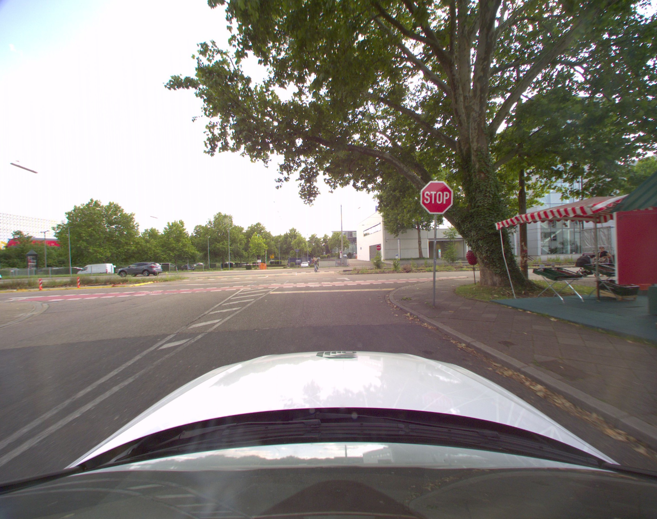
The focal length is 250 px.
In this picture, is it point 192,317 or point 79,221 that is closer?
point 192,317

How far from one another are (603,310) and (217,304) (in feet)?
33.2

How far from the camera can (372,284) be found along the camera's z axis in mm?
13494

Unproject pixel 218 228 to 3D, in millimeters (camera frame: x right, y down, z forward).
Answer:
(-34049, -8757, 73291)

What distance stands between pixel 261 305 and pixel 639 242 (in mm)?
8680

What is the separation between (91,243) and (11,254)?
45.6 m

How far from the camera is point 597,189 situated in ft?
32.1

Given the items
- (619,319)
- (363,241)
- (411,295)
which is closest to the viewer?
(619,319)

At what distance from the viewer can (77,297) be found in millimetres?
12246

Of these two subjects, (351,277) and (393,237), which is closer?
(351,277)

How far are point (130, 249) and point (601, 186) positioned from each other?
7005 cm

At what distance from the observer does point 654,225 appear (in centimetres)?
425

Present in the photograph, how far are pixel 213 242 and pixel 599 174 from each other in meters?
83.4

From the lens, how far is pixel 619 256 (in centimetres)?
433

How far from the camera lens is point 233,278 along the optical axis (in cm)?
2066

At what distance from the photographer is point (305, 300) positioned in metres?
8.70

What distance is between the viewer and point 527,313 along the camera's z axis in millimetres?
5477

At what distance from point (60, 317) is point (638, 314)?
14583 millimetres

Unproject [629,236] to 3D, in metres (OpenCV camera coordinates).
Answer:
(5.18, -0.37, 4.30)

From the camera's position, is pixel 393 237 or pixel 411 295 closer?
pixel 411 295

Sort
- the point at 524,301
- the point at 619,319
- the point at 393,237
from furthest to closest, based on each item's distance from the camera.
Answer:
the point at 393,237, the point at 524,301, the point at 619,319

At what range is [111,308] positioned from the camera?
8.66 m

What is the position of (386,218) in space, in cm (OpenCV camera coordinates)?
(910, -657, 4184)
